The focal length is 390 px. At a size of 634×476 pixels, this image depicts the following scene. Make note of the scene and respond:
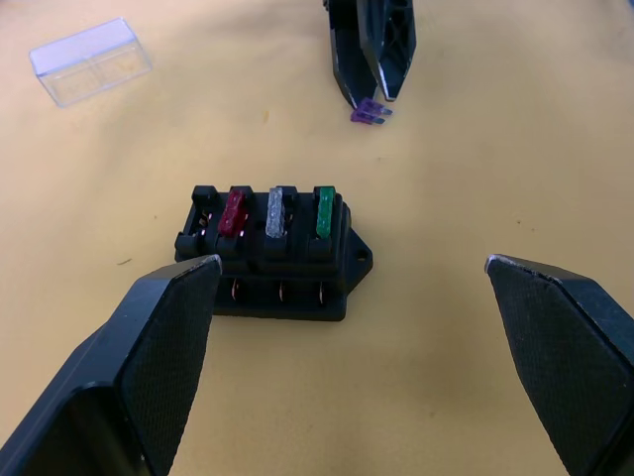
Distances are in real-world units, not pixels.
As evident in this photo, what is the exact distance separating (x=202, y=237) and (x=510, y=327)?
105 millimetres

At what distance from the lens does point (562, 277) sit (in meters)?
0.077

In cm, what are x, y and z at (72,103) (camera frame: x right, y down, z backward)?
(-16.5, -8.8, -25.7)

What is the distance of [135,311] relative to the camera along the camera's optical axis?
67mm

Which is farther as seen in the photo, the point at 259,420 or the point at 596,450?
the point at 259,420

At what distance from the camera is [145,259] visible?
0.178 m

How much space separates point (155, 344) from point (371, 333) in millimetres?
94

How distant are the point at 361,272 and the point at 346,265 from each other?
0.010 m

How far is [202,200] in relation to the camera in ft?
0.507

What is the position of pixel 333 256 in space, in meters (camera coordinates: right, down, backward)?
(0.005, 0.007, -0.135)

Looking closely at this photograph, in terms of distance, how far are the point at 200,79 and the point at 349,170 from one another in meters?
0.131

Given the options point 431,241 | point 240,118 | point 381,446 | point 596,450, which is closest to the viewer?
point 596,450

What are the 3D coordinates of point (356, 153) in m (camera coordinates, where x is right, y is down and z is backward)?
(0.018, -0.042, -0.199)

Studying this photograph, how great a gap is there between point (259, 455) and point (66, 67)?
249mm

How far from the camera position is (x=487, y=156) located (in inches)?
7.38

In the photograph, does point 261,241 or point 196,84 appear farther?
point 196,84

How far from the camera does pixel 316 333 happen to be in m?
0.149

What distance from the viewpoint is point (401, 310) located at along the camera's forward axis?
0.484 ft

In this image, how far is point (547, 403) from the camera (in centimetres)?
7.7

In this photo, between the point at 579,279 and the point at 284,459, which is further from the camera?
the point at 284,459

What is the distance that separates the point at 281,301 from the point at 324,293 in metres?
0.017

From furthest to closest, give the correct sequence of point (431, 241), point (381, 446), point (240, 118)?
point (240, 118) > point (431, 241) > point (381, 446)

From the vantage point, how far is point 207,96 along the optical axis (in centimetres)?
24.3
